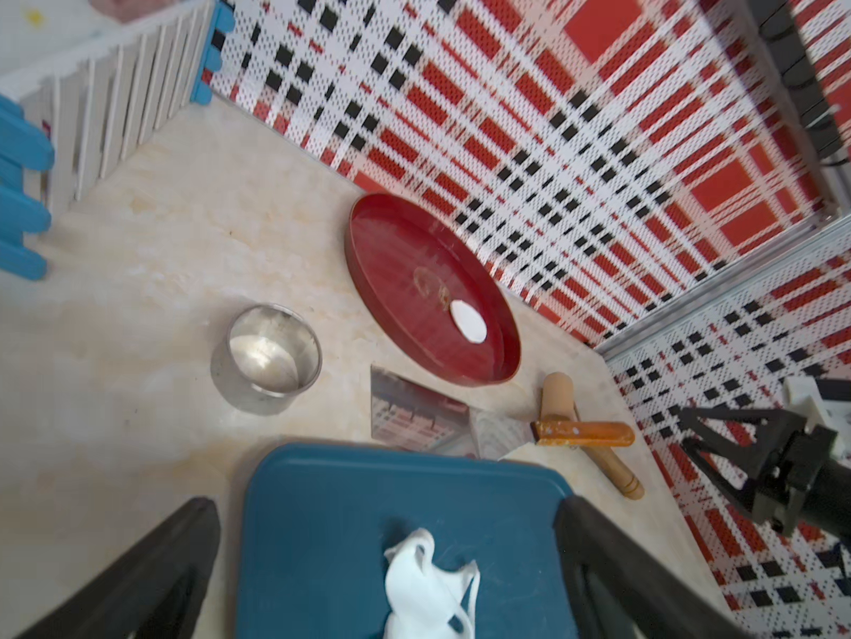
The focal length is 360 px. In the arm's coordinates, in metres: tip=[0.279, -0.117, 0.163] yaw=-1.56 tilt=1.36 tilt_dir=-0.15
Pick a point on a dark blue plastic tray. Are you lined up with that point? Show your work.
Dark blue plastic tray: pixel (336, 502)
Going straight down, the gripper lands at: (206, 618)
Offset right in the picture ≈ 0.064 m
Offset up in the picture ≈ 0.063 m
Picture right, in the arm's axes = (cos(yaw), sin(yaw)) = (cos(-1.56), sin(-1.56)) = (0.011, -1.000)
Picture up, in the arm's axes = (-sin(yaw), cos(yaw)) = (1.000, 0.011)
Move = offset right × picture right + offset up × picture up = 0.064 × (0.011, -1.000) + 0.063 × (1.000, 0.011) = (0.064, -0.063) m
New position = tip + move = (0.279, -0.117) + (0.064, -0.063) = (0.343, -0.180) m
Length of the move = √(0.064² + (-0.063)²) = 0.090 m
Lined up (within 0.02 m)? 0.090 ≥ 0.02, so no
